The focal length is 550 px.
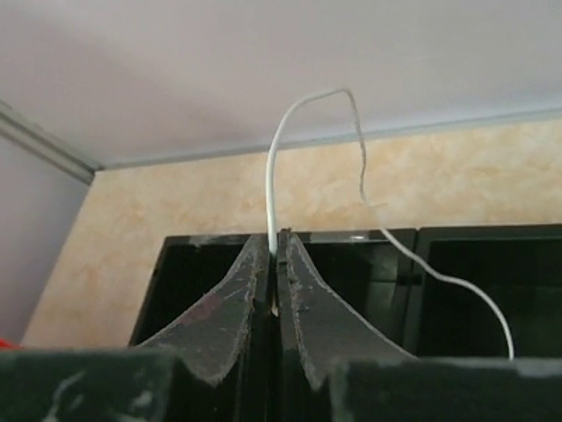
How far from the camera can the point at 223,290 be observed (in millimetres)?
104

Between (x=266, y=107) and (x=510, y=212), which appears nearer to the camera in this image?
(x=510, y=212)

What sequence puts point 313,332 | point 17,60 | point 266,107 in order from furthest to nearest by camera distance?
point 17,60 → point 266,107 → point 313,332

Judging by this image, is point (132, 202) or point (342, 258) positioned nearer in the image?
point (342, 258)

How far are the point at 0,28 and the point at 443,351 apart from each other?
1.698ft

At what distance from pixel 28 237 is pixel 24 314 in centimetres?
10.5

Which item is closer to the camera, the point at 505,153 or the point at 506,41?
the point at 506,41

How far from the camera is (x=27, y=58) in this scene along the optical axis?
590mm

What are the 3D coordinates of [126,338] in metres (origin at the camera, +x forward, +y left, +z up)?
(0.588, 0.161, -0.133)

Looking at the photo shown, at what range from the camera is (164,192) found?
2.198 ft

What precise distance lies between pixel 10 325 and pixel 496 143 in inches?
25.92

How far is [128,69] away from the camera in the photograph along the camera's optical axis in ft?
1.821

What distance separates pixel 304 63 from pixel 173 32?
12.1 cm

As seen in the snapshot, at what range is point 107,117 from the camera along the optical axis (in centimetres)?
66.9

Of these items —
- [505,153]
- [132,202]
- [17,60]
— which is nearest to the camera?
[505,153]

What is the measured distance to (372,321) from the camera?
16.63 inches

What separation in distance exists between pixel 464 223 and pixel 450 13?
0.510 feet

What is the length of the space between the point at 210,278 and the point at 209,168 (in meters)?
0.176

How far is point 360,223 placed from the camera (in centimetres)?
47.5

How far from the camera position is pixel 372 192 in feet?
1.584

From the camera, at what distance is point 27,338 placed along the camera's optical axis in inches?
27.63

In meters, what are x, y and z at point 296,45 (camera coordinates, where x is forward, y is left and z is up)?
(0.450, -0.013, 0.138)

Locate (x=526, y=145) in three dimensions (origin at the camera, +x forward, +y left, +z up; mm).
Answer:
(415, -188, 51)
